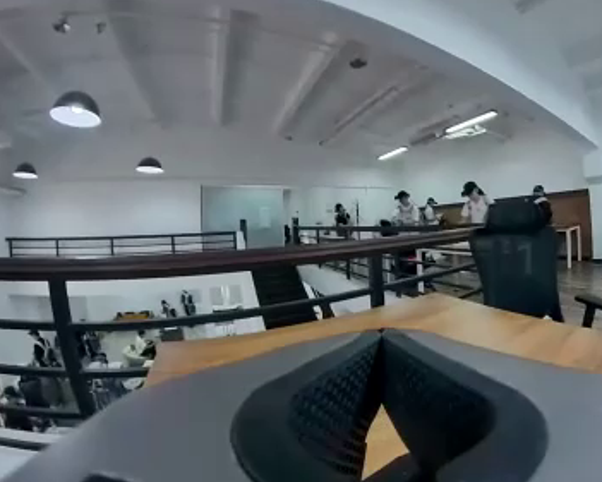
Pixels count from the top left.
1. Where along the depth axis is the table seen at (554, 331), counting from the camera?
0.46 m
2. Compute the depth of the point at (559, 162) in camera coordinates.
3.04 m
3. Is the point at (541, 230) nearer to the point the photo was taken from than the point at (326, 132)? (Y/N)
Y
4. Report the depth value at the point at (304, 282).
5.86 m
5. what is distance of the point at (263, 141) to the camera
5.96 m
